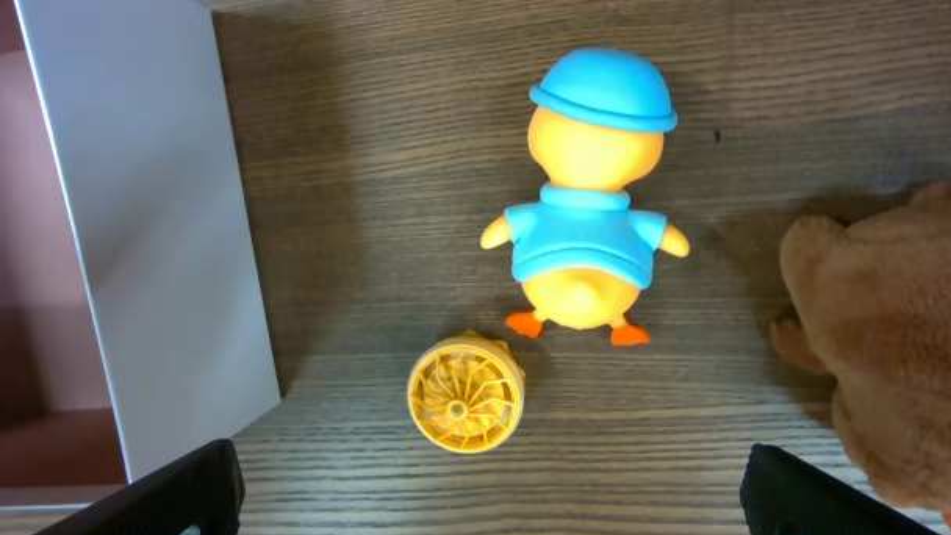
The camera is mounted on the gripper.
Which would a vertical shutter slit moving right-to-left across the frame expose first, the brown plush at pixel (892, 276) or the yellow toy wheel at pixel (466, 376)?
the brown plush
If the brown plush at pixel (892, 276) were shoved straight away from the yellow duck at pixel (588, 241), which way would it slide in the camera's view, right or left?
right
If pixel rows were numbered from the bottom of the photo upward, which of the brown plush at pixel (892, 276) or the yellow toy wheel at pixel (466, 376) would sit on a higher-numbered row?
the brown plush
